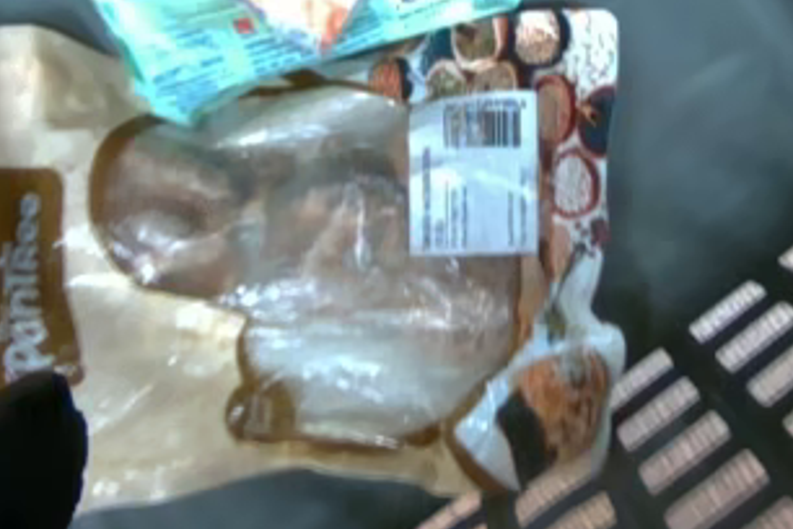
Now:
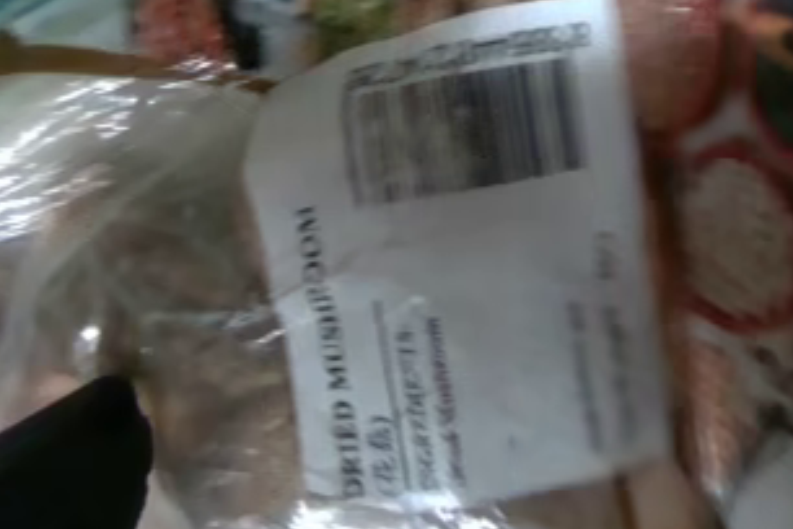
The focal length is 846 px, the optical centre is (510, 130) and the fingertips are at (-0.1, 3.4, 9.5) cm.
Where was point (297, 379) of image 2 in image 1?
[411, 205]
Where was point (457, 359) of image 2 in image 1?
[470, 203]
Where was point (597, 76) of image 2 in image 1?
[528, 117]
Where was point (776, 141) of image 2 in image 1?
[586, 148]
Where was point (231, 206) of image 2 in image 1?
[392, 143]
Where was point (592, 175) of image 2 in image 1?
[519, 147]
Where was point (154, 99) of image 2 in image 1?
[372, 101]
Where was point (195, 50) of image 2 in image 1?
[390, 88]
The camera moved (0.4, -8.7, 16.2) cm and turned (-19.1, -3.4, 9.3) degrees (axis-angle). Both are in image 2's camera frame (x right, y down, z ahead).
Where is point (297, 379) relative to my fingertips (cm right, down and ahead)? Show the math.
Match in image 1: (411, 205)
Lens distortion: small
Without the rotation = (411, 205) rotated by (19.1, 3.4, -9.3) degrees = (450, -68)
Disparity in y = -68 - 379 = -447 px
Pixels from centre = -68 - 130 = -198 px
Depth = (focal length · move down - pixels from centre · move ahead) / disparity = (846 · (-8.7) - (-198) · 16.2) / (-447) = (-7360.2 - (-3207.6)) / (-447) = -4152.6 / (-447) = 9.3 cm
Right of the camera = (x - centre x) · depth / focal length = (297 - 510) · 9.3 / 846 = -2.3 cm
Down from the camera = (y - centre y) · depth / focal length = (379 - 130) · 9.3 / 846 = 2.7 cm
Offset = (right, down, depth) - fingertips = (-2.3, 2.7, 9.3) - (-0.1, 3.4, 9.5) = (-2.2, -0.7, -0.2) cm
Between the fingers? maybe
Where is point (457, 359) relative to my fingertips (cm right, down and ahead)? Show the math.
Match in image 1: (470, 203)
Lens distortion: small
Without the rotation = (470, 203) rotated by (19.1, 3.4, -9.3) degrees = (509, -81)
Disparity in y = -81 - 359 = -440 px
Pixels from centre = -81 - 130 = -211 px
Depth = (focal length · move down - pixels from centre · move ahead) / disparity = (846 · (-8.7) - (-211) · 16.2) / (-440) = (-7360.2 - (-3418.2)) / (-440) = -3942 / (-440) = 9.0 cm
Right of the camera = (x - centre x) · depth / focal length = (457 - 510) · 9.0 / 846 = -0.6 cm
Down from the camera = (y - centre y) · depth / focal length = (359 - 130) · 9.0 / 846 = 2.4 cm
Offset = (right, down, depth) - fingertips = (-0.6, 2.4, 9.0) - (-0.1, 3.4, 9.5) = (-0.5, -1.0, -0.5) cm
Between the fingers? maybe
